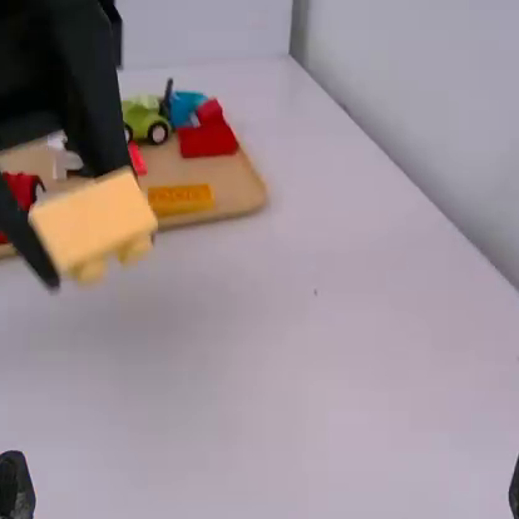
Question: I'd like to know the width of the held block at column 94, row 223. Give it in inches. Digits only.
Answer: 0.9

Question: Give me the longest visible dimension of the held block at column 94, row 223. Give it in inches. Digits only.
Answer: 1.4

Question: What depth would a depth sensor at the camera report for the small green vehicle? Give it in inches. Digits only.
Answer: 22.3

